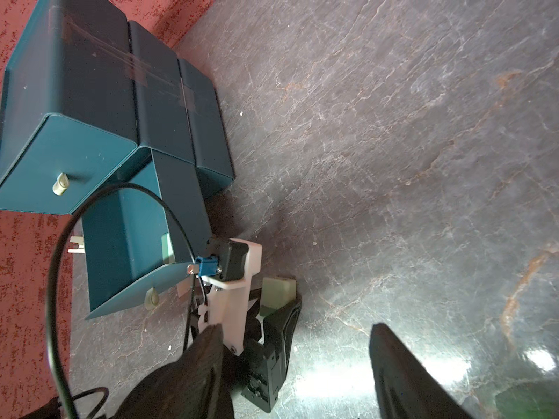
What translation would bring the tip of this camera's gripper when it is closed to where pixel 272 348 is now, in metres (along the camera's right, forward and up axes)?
(-0.012, 0.114, -0.065)

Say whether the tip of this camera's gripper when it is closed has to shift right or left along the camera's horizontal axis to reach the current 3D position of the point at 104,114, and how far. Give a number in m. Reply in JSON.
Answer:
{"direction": "left", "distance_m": 0.180}

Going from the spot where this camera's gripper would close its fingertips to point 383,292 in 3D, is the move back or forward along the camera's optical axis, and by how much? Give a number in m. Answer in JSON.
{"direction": "forward", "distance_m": 0.155}

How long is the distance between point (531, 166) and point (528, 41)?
11.5 cm

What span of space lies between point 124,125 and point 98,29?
117 millimetres

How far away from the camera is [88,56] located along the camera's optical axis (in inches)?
9.98

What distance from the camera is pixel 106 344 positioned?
21.23 inches

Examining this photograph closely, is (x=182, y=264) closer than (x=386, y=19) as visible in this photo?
Yes

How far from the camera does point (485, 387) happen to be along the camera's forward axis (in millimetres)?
197

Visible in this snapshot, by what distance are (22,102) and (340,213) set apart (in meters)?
0.370

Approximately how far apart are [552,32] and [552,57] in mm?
23

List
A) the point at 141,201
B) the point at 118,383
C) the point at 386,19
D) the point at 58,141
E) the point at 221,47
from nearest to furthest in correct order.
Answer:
the point at 58,141, the point at 386,19, the point at 141,201, the point at 221,47, the point at 118,383

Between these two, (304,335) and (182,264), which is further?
(304,335)

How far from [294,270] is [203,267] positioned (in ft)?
0.463

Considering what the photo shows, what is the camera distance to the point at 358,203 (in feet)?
0.912

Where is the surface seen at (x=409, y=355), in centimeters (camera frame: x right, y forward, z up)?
(4.2, 7.4, -4.4)

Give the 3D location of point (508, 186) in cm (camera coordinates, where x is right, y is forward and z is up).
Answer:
(21.1, 20.4, 2.0)

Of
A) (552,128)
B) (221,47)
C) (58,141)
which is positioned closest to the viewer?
(552,128)

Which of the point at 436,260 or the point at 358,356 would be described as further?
the point at 358,356

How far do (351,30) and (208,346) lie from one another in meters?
0.376

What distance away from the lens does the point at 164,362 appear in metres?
0.428

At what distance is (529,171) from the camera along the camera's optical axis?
19.7 centimetres

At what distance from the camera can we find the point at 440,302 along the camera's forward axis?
0.221m

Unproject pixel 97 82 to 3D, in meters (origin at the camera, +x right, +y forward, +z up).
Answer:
(-0.186, 0.251, 0.122)

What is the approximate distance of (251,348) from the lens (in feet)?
0.691

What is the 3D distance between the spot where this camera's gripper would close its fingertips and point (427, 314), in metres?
0.198

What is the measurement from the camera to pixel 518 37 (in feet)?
0.696
